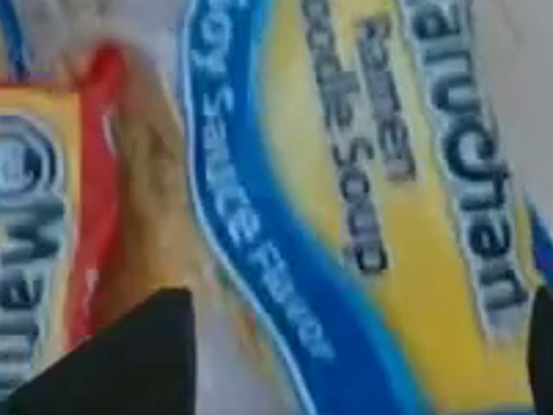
Q: How long would a straight line from pixel x=361, y=270 to pixel x=213, y=130 be? (Unit: centimetres) Just the number.
A: 4.3
Q: What depth would a depth sensor at the camera report for pixel x=334, y=196? (Unit: centimetres) Just the number.
A: 18.0
Q: Need depth of pixel x=372, y=229 from the camera. (Unit: centimetres) Just the number.
A: 17.7
Q: Pixel x=546, y=267 from pixel x=334, y=196, distance? (Unit: centimetres) Just the number.
A: 4.4
Q: Let me know whether pixel x=270, y=254 is farther from the camera than 26cm. (yes/no)
A: No
Q: What's the length of the vector from pixel x=270, y=254 to pixel x=372, y=229? (Unit: centimetres) Just the number.
A: 2.1
